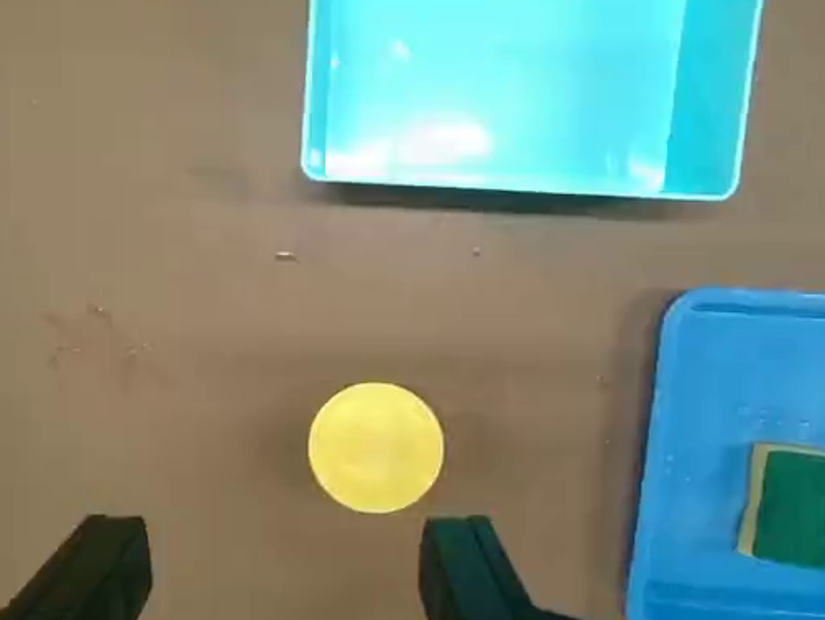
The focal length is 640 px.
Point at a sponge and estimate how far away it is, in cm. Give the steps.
Location: (794, 481)
Endpoints: (784, 562), (800, 446)
Size in pixels = √((800 - 784)² + (562 - 446)²) = 117 px
True size ≈ 10.4 cm
Distance = focal length × true size / size in pixels = 640 × 10.4 / 117 = 56.9 cm
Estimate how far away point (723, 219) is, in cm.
55.2
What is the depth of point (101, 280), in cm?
59.4
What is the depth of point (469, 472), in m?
0.600
